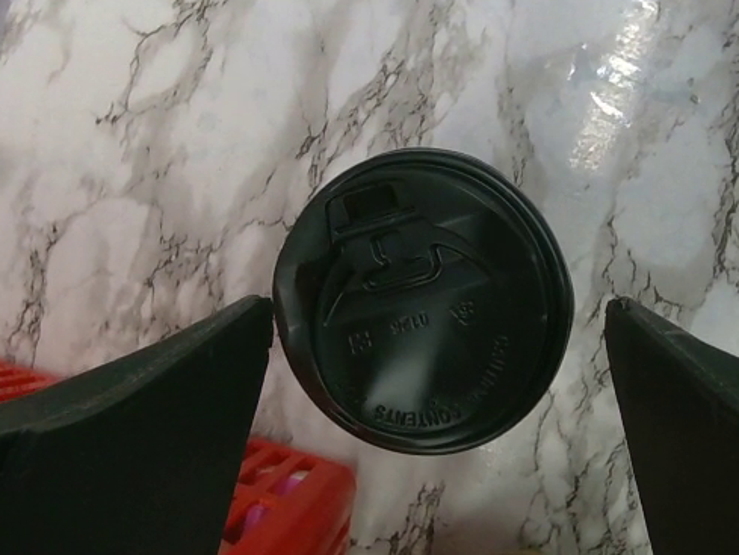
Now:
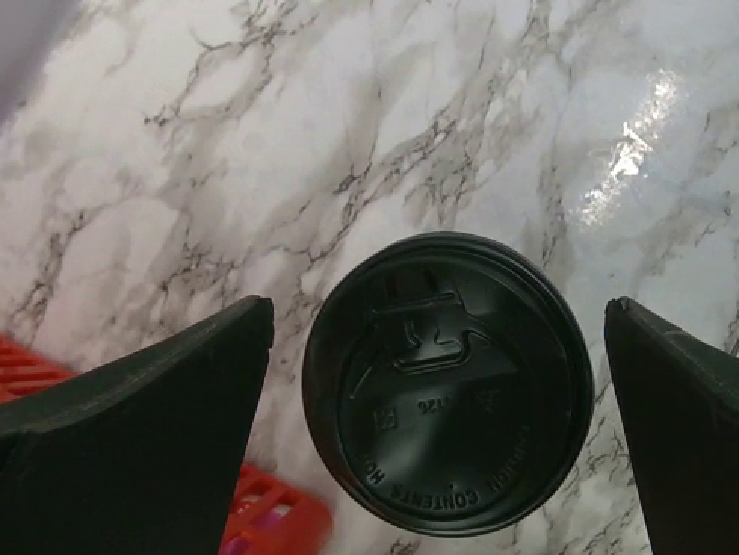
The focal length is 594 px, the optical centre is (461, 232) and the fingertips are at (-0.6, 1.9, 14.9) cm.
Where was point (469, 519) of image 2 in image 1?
[454, 434]
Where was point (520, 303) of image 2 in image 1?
[485, 209]
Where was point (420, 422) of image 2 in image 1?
[396, 342]
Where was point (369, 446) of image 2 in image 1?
[347, 372]
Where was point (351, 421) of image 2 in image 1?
[327, 348]
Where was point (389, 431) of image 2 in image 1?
[365, 354]
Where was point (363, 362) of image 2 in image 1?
[333, 287]
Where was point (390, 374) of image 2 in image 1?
[362, 296]
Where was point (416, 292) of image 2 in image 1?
[377, 210]
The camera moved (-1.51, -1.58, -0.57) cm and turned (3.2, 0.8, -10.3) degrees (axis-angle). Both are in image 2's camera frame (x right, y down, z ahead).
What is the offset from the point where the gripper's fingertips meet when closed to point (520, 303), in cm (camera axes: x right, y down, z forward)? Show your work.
In image 1: (485, 209)
Lens distortion: small
With the camera's turn undone = (485, 209) rotated by (-3.2, -0.8, 10.3) degrees = (477, 246)
Disparity in y = 246 - 303 = -57 px
Pixels from centre = 246 - 232 = 14 px
Depth = (focal length · move down - pixels from centre · move ahead) / disparity = (594 · (-1.58) - 14 · (-0.57)) / (-57) = (-938.52 - (-7.98)) / (-57) = -930.54 / (-57) = 16.3 cm
Right of the camera = (x - centre x) · depth / focal length = (520 - 461) · 16.3 / 594 = 1.6 cm
Down from the camera = (y - centre y) · depth / focal length = (303 - 232) · 16.3 / 594 = 1.9 cm
Offset = (right, down, depth) - fingertips = (1.6, 1.9, 16.3) - (-0.6, 1.9, 14.9) = (2.2, 0.0, 1.4) cm
Between the fingers? maybe
